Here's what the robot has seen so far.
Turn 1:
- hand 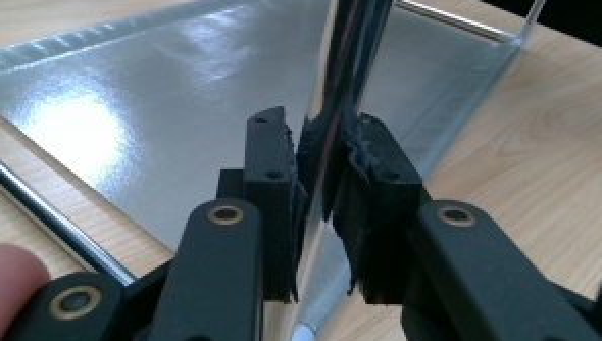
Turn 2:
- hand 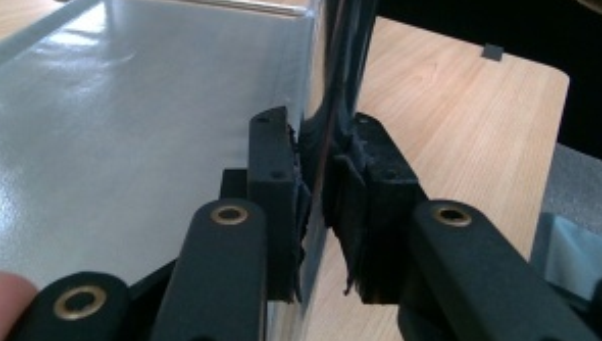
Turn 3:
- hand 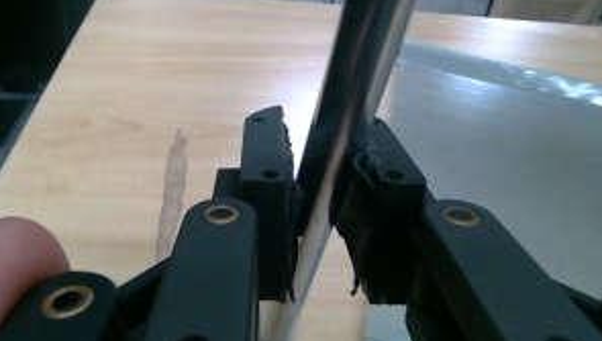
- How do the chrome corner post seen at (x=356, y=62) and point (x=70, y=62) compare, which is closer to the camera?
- the chrome corner post seen at (x=356, y=62)
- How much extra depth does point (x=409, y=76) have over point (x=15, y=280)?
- 24.9 centimeters
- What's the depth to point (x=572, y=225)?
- 22.0 centimeters
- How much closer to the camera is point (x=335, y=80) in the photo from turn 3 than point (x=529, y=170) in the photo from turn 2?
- 24.8 centimeters
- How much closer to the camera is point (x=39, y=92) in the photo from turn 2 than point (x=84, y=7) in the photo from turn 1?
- 5.8 centimeters
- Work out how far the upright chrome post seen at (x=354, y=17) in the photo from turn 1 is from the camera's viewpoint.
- 7.7 centimeters
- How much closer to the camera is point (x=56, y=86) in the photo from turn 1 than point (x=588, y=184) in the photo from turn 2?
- 119.7 centimeters
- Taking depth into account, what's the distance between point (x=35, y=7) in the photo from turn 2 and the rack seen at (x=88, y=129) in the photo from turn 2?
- 26.4 centimeters
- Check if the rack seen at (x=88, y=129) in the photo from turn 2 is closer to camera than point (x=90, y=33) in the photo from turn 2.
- yes
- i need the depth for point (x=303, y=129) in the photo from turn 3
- 24.3 centimeters
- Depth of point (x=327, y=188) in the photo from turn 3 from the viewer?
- 9.0 centimeters
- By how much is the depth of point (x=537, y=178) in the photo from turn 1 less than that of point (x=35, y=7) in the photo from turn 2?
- 15.9 centimeters
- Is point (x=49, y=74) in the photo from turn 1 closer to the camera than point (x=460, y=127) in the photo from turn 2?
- yes
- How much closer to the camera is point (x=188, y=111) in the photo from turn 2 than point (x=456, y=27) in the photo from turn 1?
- 18.1 centimeters
